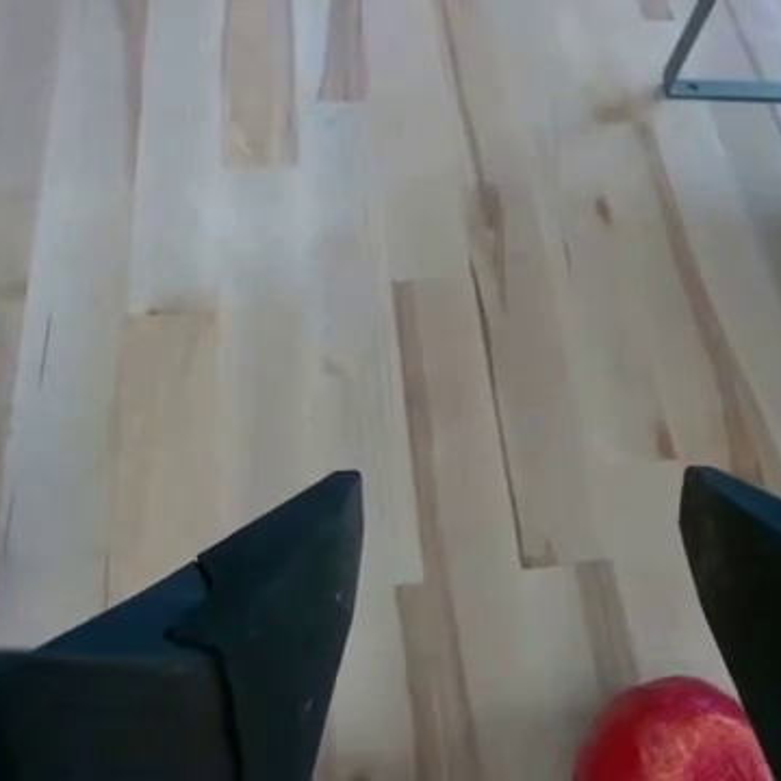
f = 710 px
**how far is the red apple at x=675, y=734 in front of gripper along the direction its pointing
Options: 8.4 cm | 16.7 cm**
8.4 cm

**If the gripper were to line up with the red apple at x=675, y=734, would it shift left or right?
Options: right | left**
right

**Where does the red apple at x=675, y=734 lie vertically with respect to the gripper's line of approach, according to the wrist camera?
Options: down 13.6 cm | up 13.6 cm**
down 13.6 cm

